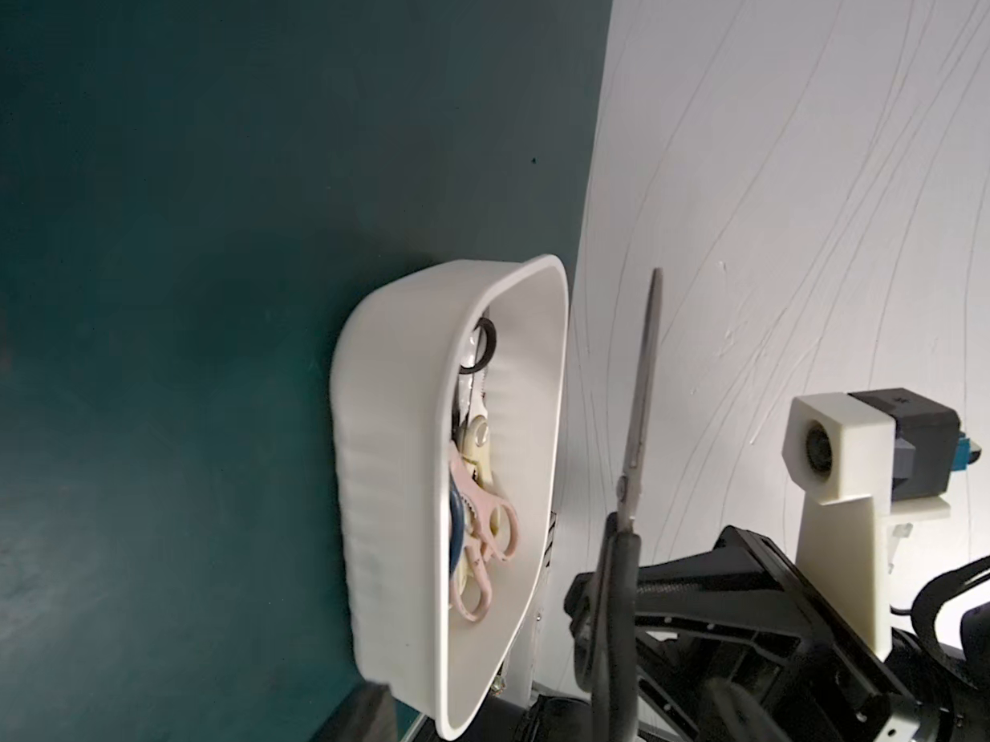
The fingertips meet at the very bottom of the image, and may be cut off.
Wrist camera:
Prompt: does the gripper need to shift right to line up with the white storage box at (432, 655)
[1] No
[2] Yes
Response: 1

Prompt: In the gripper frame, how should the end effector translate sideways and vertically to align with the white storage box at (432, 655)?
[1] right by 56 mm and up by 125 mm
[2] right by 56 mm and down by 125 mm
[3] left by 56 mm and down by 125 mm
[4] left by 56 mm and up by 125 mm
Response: 3

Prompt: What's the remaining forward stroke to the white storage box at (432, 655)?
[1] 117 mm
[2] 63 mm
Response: 1

